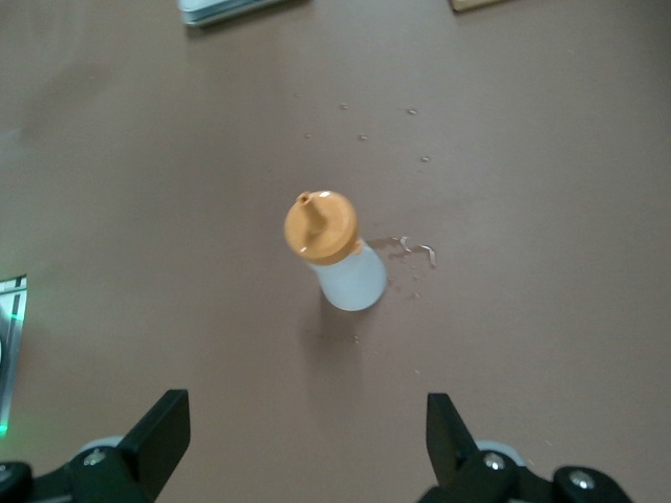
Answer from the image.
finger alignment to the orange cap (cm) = 0 to the right / 7 up
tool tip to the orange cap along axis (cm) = 12
